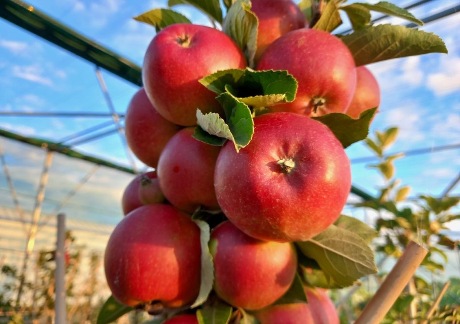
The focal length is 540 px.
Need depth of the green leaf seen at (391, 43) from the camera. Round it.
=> 40 centimetres.
